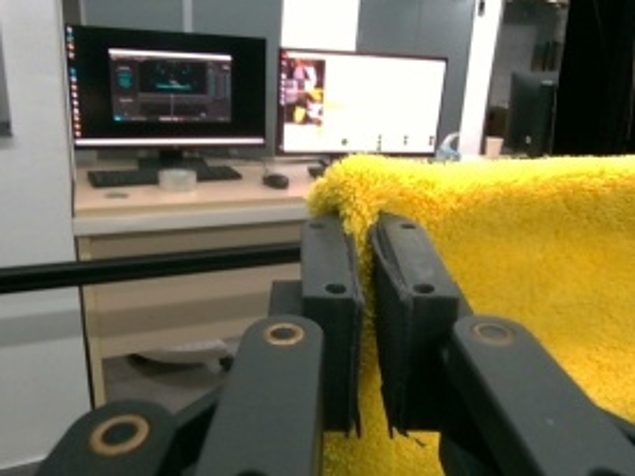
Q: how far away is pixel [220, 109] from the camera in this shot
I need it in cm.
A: 162.8 cm.
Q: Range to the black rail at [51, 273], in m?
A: 0.873 m.
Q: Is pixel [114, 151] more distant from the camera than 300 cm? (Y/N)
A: N.
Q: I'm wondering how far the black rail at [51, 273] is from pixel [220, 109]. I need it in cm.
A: 90.9 cm.
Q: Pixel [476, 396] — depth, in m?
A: 0.062 m.
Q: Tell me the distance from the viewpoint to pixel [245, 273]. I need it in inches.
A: 55.9 in.
